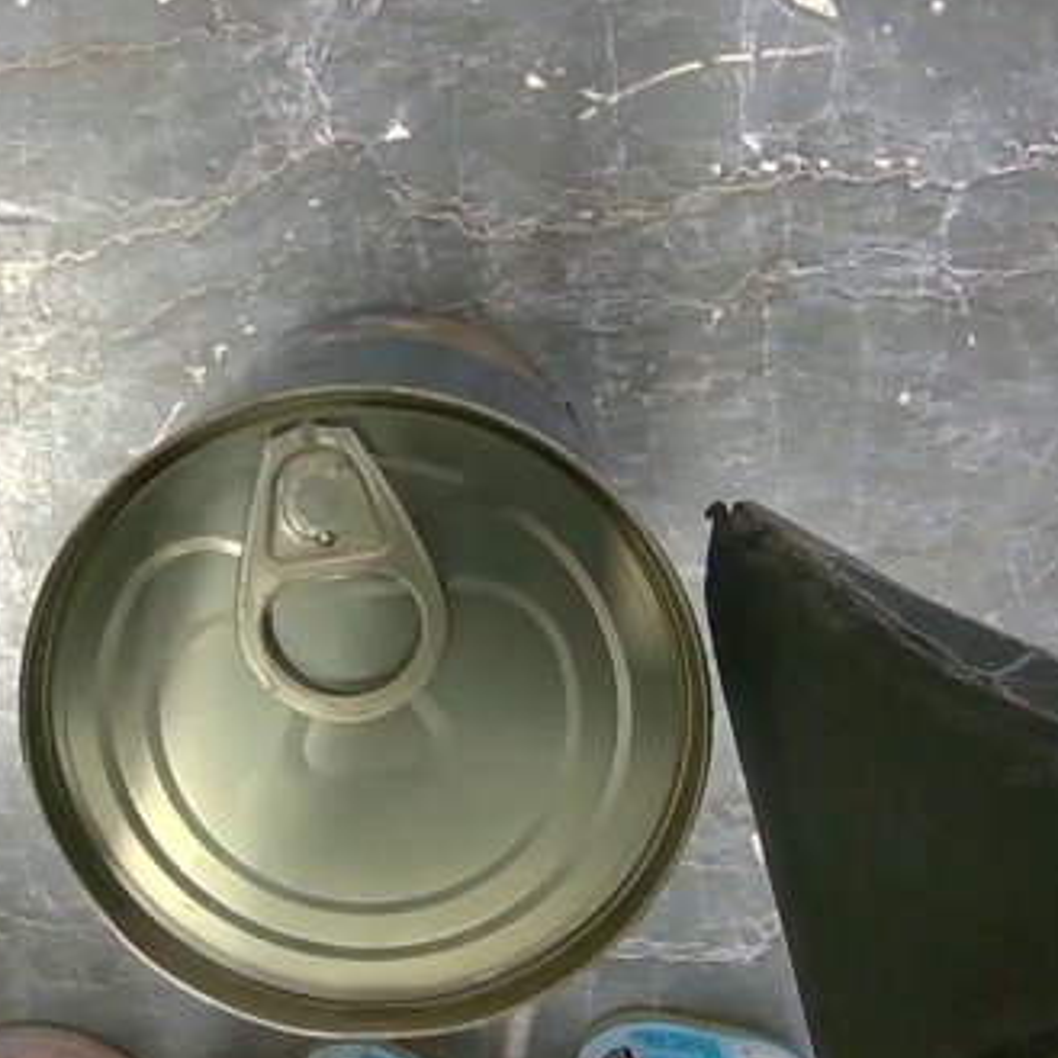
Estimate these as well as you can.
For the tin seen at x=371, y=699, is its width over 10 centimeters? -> No.
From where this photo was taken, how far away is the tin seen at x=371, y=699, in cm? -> Roughly 13.6 centimeters.
